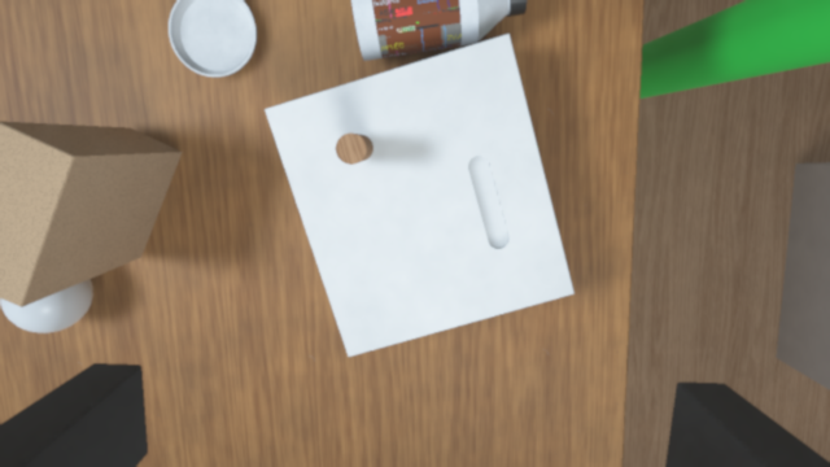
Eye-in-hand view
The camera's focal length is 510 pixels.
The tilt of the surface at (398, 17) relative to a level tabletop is 17 deg.
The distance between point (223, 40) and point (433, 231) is 0.25 m.
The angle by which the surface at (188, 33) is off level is 0 deg.
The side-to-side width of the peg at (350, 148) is 0.02 m.
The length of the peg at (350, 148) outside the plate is 0.06 m.
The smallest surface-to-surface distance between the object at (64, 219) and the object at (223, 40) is 0.07 m.
